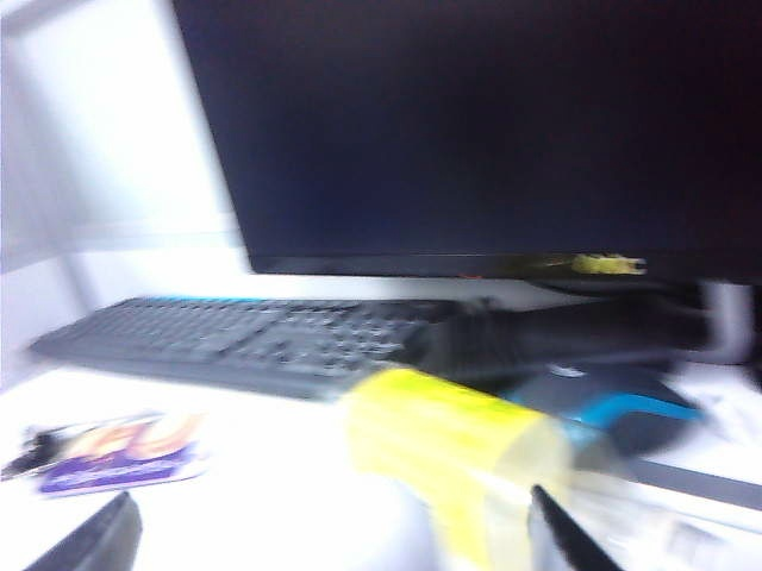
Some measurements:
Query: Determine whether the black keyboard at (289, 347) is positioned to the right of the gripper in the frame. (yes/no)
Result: No
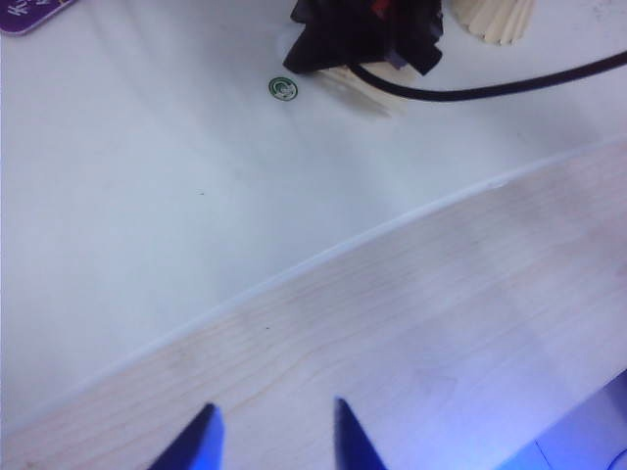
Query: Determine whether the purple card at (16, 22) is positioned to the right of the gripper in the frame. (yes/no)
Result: No
